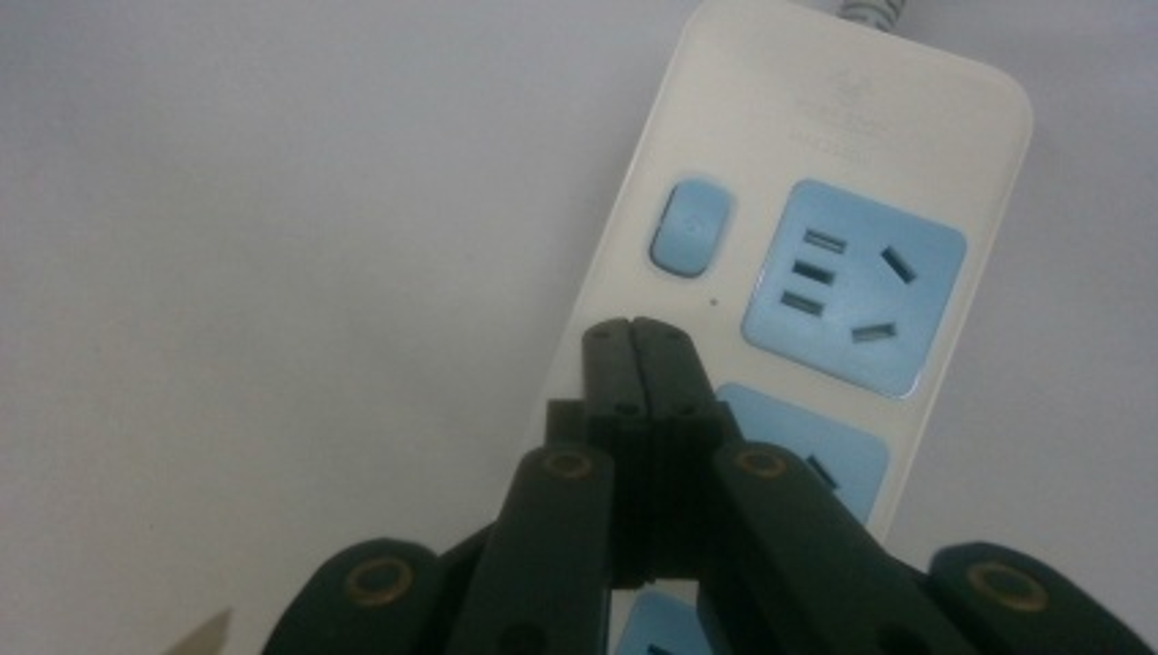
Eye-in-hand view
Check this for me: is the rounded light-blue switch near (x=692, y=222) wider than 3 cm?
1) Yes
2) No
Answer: 2
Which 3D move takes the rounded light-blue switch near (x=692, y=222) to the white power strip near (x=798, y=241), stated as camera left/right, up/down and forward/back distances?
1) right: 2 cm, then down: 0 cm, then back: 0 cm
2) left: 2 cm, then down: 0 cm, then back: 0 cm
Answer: 1
